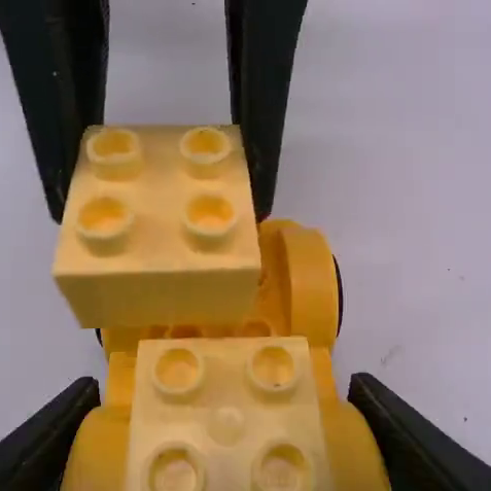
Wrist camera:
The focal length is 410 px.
Question: Is the block at [159, 240] sitting left or right of the fingertips?
Answer: My answer: left.

Question: Robot, how far up or down in your own frame do you need to shift to line up with the block at [159, 240] (inches)?
Answer: The block at [159, 240] is 1.8 inches up.

Question: How far away from the viewer does the block at [159, 240] sit (inches)?
Answer: Around 2.5 inches.

